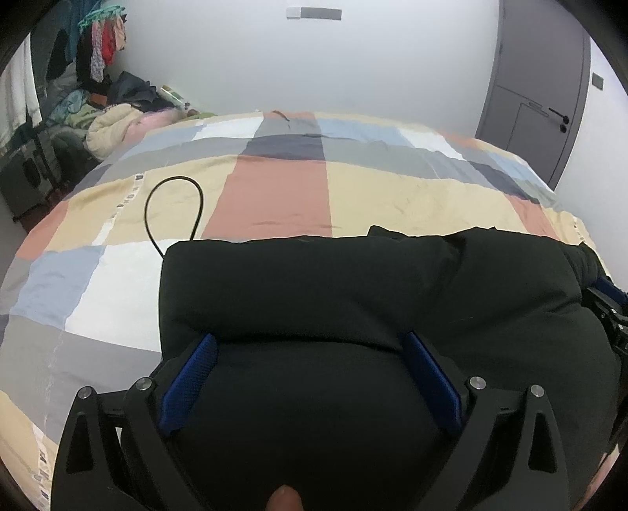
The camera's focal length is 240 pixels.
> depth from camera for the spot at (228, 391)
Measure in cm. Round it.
9 cm
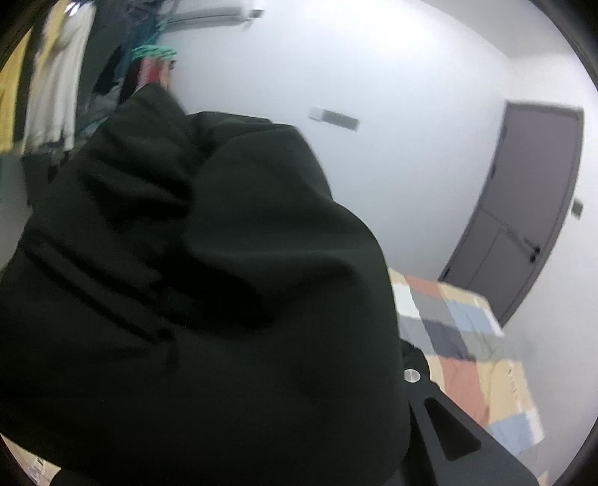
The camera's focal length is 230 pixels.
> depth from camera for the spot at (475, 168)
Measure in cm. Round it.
136 cm
